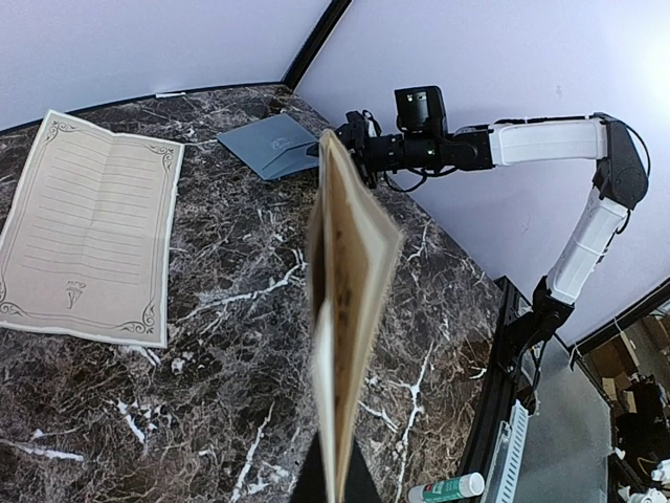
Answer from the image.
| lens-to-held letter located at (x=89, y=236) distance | 31.6 cm |
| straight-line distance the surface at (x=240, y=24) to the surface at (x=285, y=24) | 13.5 cm |
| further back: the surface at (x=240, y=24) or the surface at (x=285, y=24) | the surface at (x=285, y=24) |
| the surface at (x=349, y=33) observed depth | 74.7 cm |
